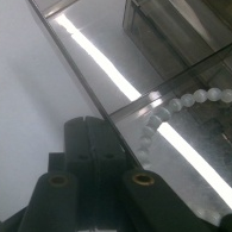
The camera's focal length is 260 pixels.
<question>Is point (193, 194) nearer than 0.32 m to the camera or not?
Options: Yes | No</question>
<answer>Yes</answer>
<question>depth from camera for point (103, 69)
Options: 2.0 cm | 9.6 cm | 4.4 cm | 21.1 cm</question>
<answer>21.1 cm</answer>
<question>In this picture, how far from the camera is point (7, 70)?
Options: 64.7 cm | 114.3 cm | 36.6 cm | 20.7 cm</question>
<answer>20.7 cm</answer>
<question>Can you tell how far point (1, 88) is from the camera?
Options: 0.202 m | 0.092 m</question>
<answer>0.202 m</answer>
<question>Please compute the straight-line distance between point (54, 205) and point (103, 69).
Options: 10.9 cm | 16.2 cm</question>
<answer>16.2 cm</answer>
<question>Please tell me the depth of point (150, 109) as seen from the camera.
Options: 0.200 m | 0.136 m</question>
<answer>0.200 m</answer>
